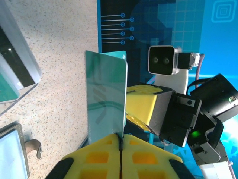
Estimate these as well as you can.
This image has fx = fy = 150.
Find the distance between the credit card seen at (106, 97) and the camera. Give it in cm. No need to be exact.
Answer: 10 centimetres
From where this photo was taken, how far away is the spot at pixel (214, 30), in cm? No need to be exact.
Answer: 56 centimetres
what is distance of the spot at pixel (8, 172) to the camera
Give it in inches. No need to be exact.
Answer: 8 inches
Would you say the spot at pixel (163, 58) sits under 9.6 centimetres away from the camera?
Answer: no
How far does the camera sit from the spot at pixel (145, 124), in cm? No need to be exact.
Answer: 16 centimetres
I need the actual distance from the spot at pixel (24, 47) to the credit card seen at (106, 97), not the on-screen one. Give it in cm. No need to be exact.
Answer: 11 centimetres
